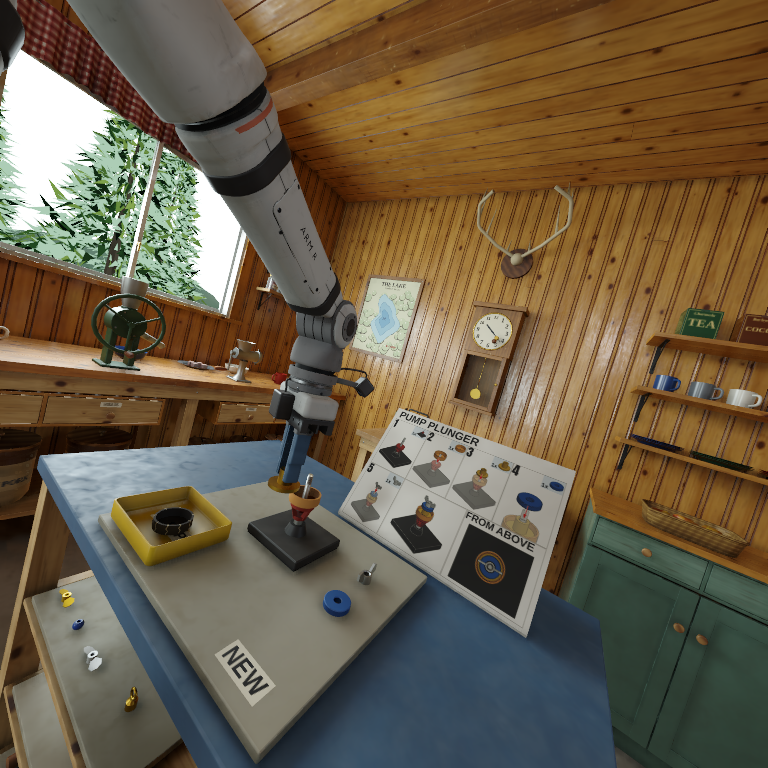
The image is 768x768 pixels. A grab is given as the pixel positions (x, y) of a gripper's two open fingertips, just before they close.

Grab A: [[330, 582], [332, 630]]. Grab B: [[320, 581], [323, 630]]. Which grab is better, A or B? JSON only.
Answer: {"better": "A", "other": "slips"}

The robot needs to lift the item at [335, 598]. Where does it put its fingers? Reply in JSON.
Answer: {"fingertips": [[315, 598], [357, 612]]}

